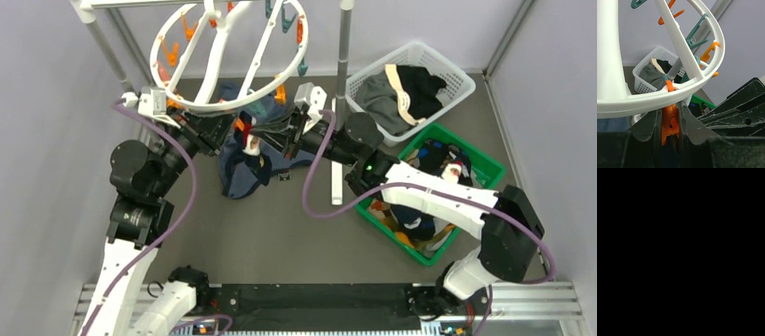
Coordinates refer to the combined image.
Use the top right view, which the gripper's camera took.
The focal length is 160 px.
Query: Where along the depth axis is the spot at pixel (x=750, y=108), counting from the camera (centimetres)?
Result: 19.3 cm
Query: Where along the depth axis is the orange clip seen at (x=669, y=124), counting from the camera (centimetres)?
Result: 12.3 cm
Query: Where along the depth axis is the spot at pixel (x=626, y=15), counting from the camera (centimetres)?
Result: 61.7 cm
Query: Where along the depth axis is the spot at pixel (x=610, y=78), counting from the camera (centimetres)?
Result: 10.3 cm
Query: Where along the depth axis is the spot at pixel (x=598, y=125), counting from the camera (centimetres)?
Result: 48.4 cm
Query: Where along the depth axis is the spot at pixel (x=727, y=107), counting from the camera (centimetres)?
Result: 20.2 cm
